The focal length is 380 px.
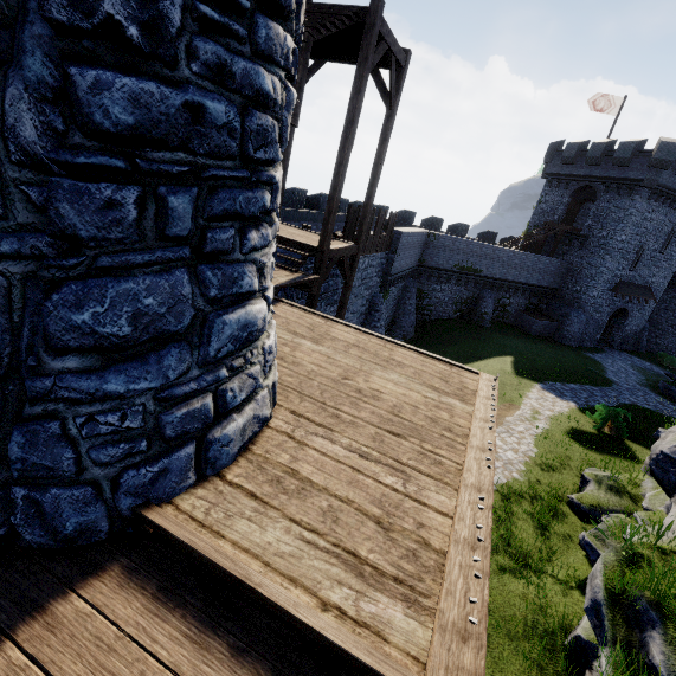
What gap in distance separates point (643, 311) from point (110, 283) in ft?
156

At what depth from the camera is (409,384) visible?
545 centimetres

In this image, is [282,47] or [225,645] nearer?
[225,645]

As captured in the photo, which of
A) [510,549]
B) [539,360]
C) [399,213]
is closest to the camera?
[510,549]

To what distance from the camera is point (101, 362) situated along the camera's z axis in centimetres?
233

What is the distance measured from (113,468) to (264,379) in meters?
1.56

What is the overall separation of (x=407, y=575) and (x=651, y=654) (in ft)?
19.3

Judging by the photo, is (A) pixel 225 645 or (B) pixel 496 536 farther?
(B) pixel 496 536

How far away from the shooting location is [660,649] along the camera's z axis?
5636 millimetres

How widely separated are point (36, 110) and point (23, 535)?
2.41m

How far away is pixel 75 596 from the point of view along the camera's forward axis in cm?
215

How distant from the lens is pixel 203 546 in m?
2.40

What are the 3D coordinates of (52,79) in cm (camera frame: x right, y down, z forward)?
(-133, -120, 174)

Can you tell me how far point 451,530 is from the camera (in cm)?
306

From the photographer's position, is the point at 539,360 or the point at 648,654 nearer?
the point at 648,654

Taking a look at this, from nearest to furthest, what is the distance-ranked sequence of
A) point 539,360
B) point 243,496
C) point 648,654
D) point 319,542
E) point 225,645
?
point 225,645 < point 319,542 < point 243,496 < point 648,654 < point 539,360

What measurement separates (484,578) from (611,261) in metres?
38.7

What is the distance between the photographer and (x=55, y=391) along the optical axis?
85.2 inches

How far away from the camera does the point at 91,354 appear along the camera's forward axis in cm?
229

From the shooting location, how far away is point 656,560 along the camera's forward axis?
684 centimetres

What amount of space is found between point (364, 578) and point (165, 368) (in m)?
1.96

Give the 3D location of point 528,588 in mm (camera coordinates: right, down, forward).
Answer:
(4568, 6033, 9205)

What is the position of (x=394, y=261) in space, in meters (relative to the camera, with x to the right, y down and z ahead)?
(3.35, -4.56, 22.60)
